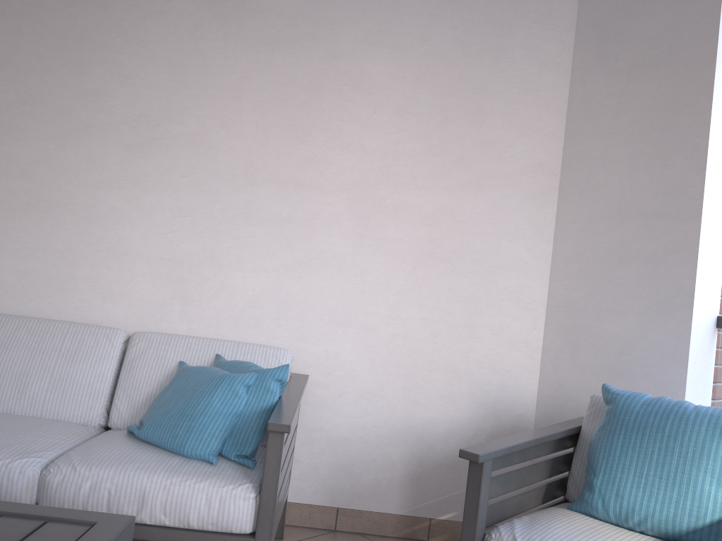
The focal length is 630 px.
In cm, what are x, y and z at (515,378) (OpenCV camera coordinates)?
(67, 47, 272)

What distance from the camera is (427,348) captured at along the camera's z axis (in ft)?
8.92

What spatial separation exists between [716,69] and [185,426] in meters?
2.34

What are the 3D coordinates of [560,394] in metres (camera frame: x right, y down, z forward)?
(0.85, 0.52, 2.65)

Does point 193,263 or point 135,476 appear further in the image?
point 193,263

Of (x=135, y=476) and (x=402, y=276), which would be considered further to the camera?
(x=402, y=276)

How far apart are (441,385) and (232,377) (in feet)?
3.18

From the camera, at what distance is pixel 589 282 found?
2617mm

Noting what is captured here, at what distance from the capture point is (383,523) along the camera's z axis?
8.78 ft

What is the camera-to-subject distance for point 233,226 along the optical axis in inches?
107

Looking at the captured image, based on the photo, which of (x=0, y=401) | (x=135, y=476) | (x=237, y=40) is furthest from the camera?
(x=237, y=40)

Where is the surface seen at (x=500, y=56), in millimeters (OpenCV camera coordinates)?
(624, -954, 2788)

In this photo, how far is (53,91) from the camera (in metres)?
2.73

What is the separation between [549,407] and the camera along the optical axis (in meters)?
2.67

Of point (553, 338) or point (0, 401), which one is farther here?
point (553, 338)

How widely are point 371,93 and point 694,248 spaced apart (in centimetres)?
145

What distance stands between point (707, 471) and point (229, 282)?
189cm

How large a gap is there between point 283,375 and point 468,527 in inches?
31.1

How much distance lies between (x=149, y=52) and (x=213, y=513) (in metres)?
1.97

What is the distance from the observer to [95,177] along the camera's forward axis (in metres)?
2.72

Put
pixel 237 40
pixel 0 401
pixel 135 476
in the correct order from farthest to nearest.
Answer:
pixel 237 40, pixel 0 401, pixel 135 476

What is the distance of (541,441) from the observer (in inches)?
79.5

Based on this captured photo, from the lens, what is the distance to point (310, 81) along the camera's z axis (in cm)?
276
